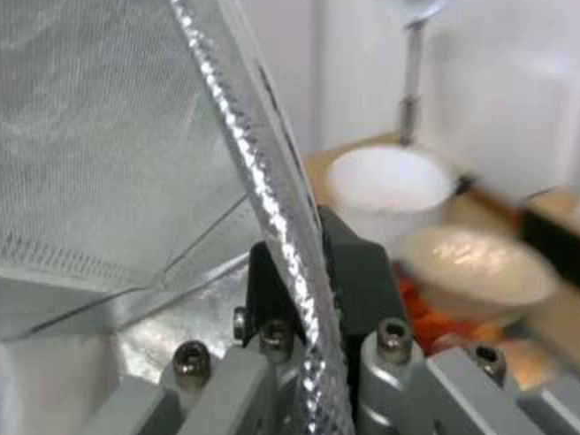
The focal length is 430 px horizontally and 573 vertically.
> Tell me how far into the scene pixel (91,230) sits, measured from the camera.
about 20.7 centimetres
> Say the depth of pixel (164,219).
about 22.4 centimetres
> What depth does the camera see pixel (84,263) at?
about 21.5 centimetres
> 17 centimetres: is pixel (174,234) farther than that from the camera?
yep
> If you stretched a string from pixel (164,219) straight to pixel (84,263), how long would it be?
about 4.3 centimetres
